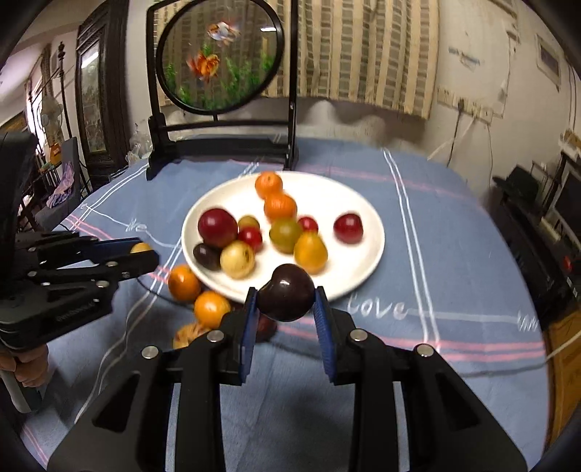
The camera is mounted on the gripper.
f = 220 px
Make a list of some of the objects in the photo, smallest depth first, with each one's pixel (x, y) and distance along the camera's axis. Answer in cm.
- orange fruit: [142, 246], 16.1 cm
- orange fruit: [210, 307], 18.4 cm
- orange fruit: [184, 286], 20.1 cm
- dark red apple: [218, 228], 20.8 cm
- pale yellow round fruit: [237, 260], 21.8 cm
- yellow pear: [311, 253], 22.5 cm
- green round fruit: [284, 233], 24.9 cm
- dark red apple: [252, 236], 25.2 cm
- dark red apple: [348, 227], 26.2 cm
- dark red apple: [308, 223], 27.2 cm
- green round fruit: [248, 220], 27.3 cm
- orange fruit: [279, 205], 28.7 cm
- orange fruit: [268, 182], 33.5 cm
- white plate: [324, 199], 34.2 cm

